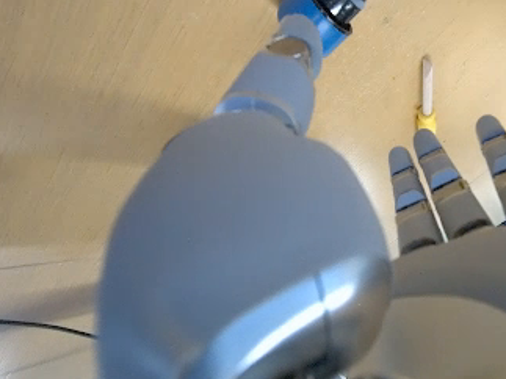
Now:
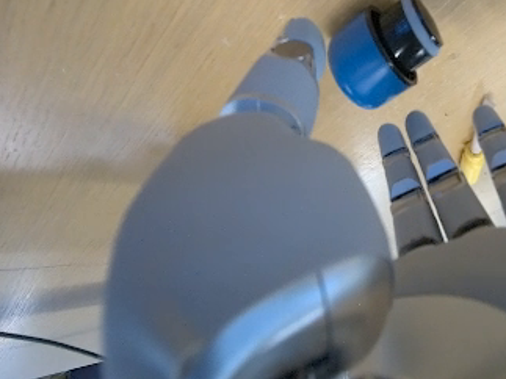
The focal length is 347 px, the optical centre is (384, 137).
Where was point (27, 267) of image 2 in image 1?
[27, 263]
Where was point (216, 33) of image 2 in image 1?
[186, 8]
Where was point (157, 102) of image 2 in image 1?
[141, 75]
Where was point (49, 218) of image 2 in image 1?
[49, 204]
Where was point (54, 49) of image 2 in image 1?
[57, 28]
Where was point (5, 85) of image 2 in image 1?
[17, 64]
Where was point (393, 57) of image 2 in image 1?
[328, 11]
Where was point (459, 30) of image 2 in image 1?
out of view
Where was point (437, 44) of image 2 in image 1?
out of view
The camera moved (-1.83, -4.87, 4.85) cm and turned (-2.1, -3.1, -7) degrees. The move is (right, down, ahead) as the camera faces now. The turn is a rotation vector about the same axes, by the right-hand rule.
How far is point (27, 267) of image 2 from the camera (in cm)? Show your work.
Same point in image 1: (27, 263)
Lens distortion: small, but non-square pixels can throw off triangulation
Estimated depth: about 31.3 cm
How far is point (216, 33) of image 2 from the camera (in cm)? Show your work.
Same point in image 1: (186, 8)
Lens distortion: small, but non-square pixels can throw off triangulation
Estimated depth: about 17.1 cm
